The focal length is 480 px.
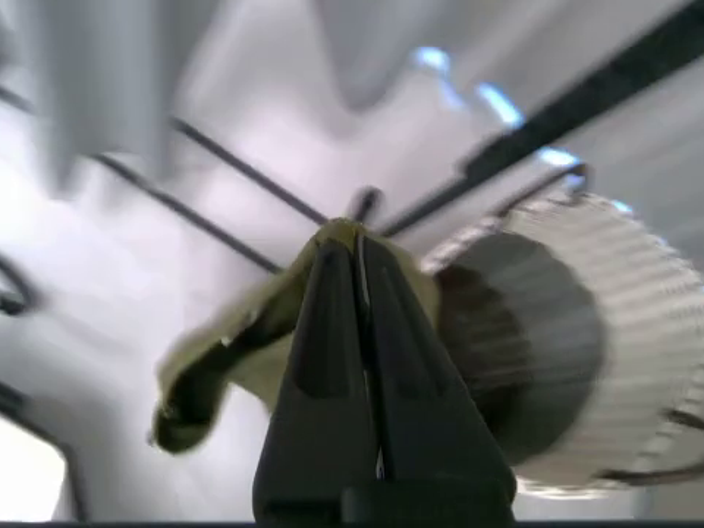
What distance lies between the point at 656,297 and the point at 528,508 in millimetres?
571

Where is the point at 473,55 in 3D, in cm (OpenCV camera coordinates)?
(27.0, -47.2, 109.0)

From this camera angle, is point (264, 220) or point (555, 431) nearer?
point (555, 431)

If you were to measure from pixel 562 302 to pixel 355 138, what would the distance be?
1.759 feet

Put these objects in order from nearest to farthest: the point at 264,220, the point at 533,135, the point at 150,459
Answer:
the point at 533,135
the point at 150,459
the point at 264,220

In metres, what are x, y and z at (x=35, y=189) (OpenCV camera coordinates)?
(-0.530, -0.125, 0.748)

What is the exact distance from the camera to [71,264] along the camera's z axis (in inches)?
29.35

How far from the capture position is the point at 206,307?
83.0 centimetres

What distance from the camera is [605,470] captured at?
51.9 cm

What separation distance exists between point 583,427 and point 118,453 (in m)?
0.675

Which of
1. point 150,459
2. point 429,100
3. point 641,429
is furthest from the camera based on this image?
point 429,100

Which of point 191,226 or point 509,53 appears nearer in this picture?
point 191,226

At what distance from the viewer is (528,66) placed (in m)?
1.073

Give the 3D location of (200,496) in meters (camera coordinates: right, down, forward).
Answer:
(-0.248, 0.379, 0.752)

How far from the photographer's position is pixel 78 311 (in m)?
0.735

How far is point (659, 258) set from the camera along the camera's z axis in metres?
0.678

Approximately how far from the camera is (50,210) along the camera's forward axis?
2.461 feet

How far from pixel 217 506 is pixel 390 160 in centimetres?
76.7

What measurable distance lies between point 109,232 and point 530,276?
71.0 centimetres

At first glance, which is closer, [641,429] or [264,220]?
[641,429]

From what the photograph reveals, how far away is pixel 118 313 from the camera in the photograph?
0.762 meters

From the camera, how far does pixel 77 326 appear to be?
2.394 ft

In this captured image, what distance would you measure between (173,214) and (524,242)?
23.37 inches
